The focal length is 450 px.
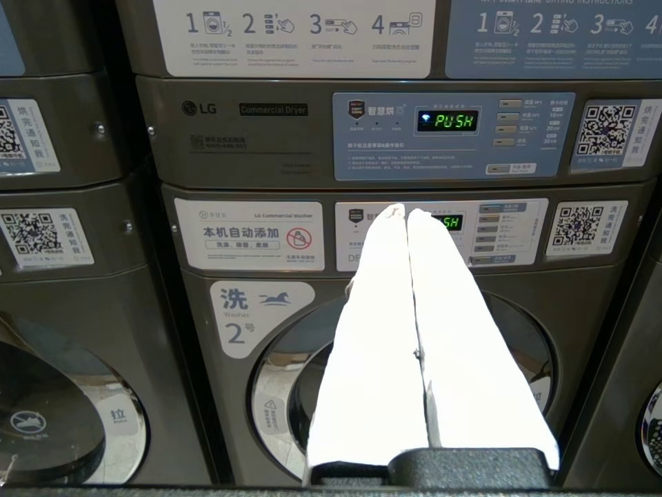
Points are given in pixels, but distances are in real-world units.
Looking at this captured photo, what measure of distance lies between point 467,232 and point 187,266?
0.386m

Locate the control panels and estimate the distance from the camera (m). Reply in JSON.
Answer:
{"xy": [405, 130], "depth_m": 0.524}

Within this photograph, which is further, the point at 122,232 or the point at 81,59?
the point at 122,232

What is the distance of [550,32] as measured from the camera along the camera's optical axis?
1.542 feet

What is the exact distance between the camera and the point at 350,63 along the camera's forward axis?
490mm

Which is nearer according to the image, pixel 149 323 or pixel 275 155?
pixel 275 155

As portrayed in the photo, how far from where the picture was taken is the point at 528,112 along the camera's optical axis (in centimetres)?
51.3

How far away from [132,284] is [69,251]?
0.091m

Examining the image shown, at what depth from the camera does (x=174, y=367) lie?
0.779m

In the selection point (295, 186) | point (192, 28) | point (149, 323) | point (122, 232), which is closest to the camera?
point (192, 28)

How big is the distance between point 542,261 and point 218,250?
452mm

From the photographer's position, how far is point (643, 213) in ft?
2.007

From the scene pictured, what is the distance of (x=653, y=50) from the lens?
0.483 m

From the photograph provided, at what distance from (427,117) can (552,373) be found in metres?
0.516

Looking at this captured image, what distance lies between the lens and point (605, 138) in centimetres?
53.7

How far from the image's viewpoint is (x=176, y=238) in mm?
639

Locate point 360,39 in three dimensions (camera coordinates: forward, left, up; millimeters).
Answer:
(476, -32, 219)

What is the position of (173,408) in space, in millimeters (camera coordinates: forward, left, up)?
(819, 276, -282)
